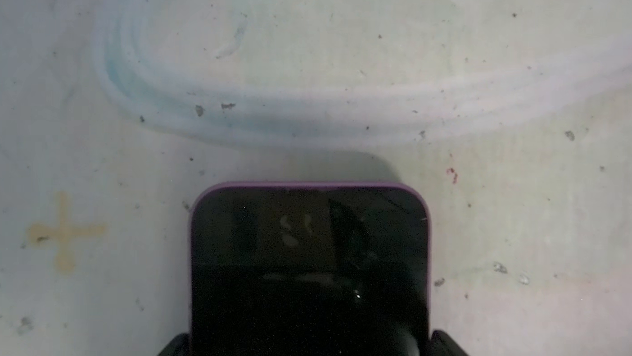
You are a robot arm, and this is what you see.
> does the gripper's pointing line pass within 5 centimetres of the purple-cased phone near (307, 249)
Yes.
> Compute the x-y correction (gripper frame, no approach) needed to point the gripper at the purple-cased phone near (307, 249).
You'd move 0.1 centimetres to the right and 2.9 centimetres up.
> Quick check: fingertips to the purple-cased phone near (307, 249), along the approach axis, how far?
Around 0.8 centimetres to go.
